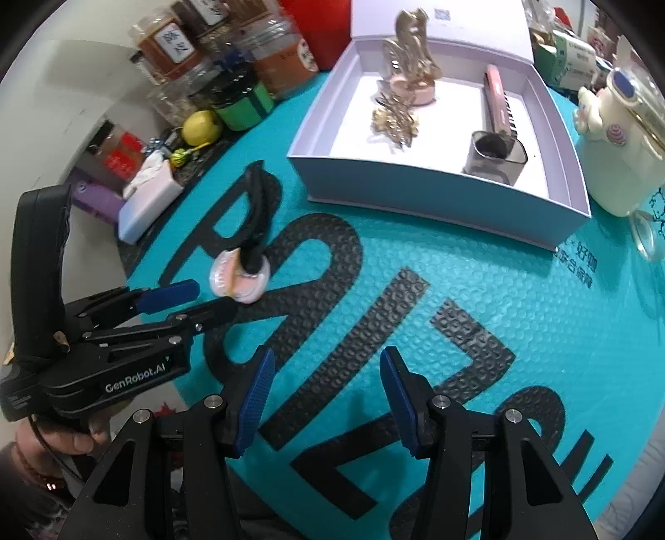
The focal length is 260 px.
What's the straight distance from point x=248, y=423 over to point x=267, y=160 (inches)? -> 10.0
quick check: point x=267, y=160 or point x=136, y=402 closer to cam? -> point x=267, y=160
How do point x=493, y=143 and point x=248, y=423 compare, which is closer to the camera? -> point x=248, y=423
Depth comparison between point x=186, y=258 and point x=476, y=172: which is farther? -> point x=186, y=258
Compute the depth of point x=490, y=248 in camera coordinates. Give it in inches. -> 6.5
